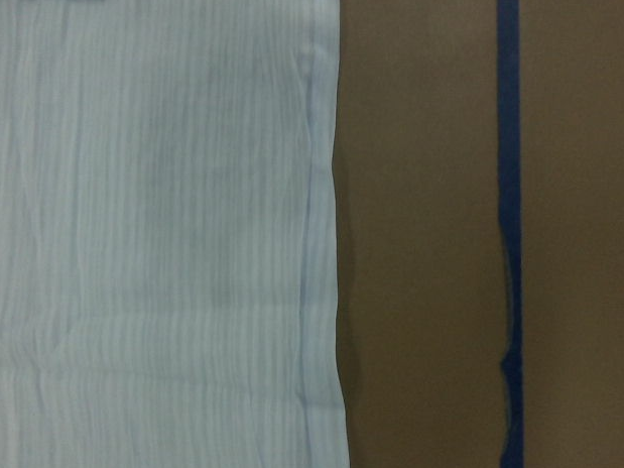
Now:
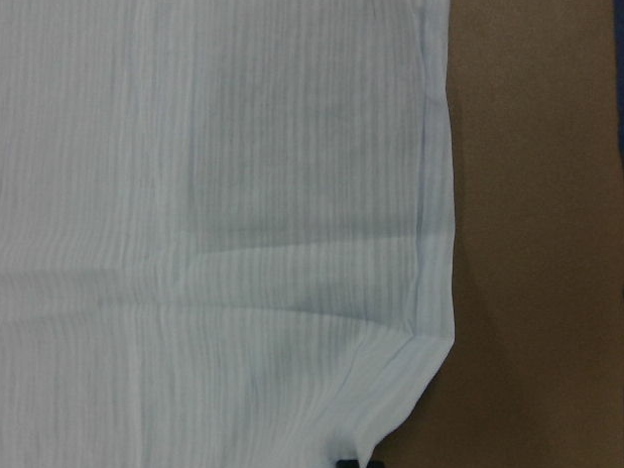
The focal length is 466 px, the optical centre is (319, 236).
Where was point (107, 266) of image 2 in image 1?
out of view
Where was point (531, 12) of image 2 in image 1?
out of view
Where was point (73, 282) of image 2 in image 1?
out of view
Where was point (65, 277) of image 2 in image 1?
out of view
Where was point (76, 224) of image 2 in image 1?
out of view
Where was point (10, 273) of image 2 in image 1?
out of view
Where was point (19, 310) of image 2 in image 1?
out of view
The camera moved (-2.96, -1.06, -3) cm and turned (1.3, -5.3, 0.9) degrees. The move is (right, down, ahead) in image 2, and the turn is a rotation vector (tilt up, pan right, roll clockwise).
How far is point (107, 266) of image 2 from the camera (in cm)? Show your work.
Same point in image 1: out of view, so can't triangulate
Estimated depth ≈ 24.3 cm
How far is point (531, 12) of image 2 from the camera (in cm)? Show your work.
Same point in image 1: out of view, so can't triangulate
Estimated depth ≈ 21.6 cm
